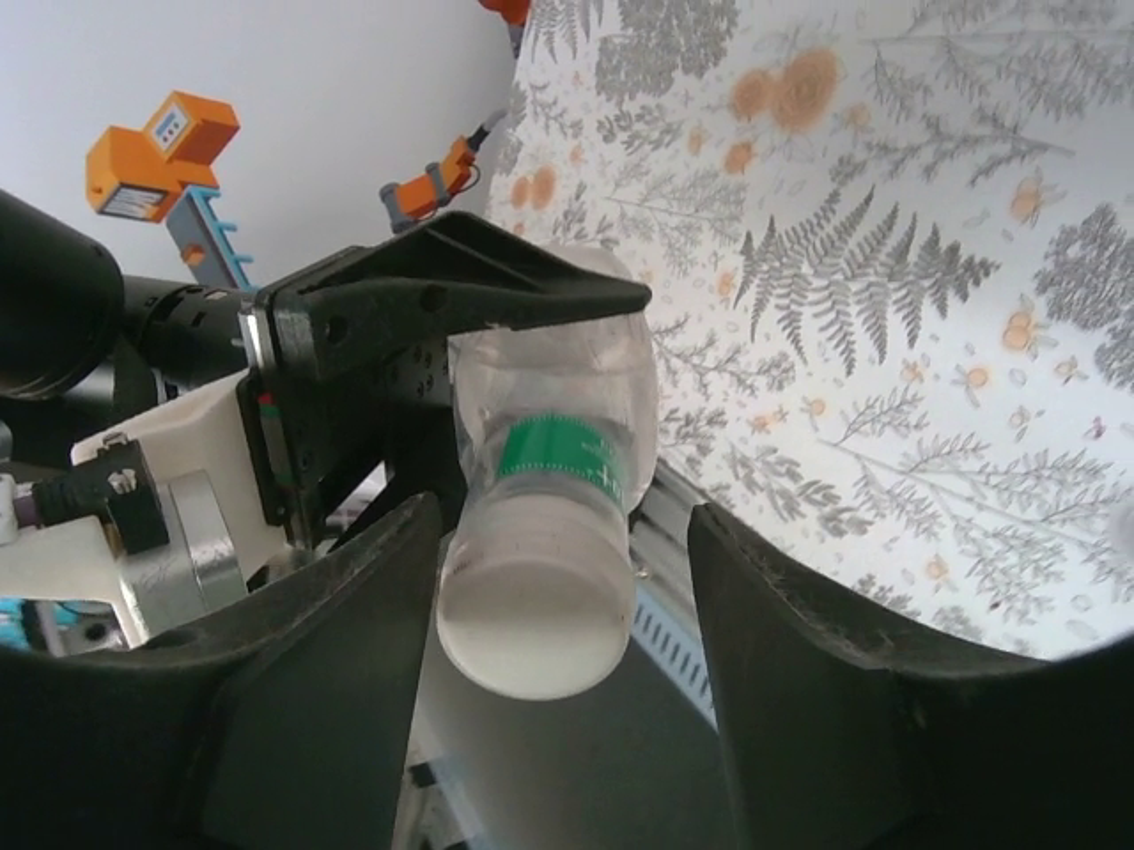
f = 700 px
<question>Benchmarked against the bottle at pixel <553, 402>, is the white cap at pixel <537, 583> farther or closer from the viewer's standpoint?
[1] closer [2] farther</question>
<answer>[1]</answer>
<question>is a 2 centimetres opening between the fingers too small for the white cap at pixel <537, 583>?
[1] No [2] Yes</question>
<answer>[2]</answer>
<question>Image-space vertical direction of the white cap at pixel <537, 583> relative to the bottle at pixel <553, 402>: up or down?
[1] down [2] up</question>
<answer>[1]</answer>
